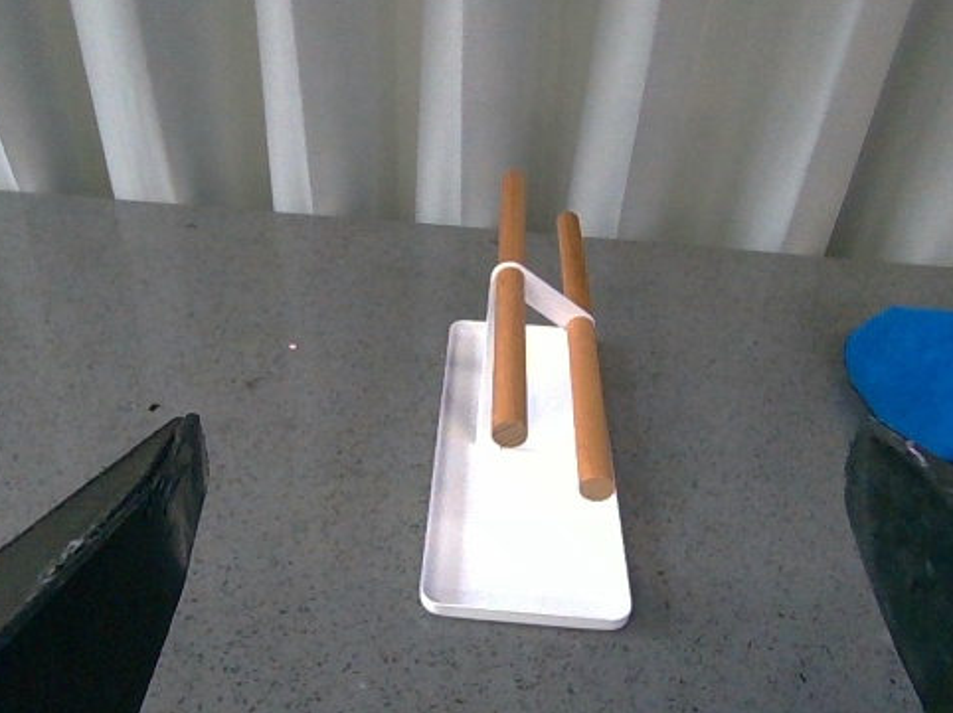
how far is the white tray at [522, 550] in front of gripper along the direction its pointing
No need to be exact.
approximately 22 centimetres
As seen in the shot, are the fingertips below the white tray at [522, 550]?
no
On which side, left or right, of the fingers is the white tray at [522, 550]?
right
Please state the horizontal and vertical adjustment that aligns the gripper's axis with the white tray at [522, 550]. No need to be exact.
right: 3 centimetres / down: 27 centimetres
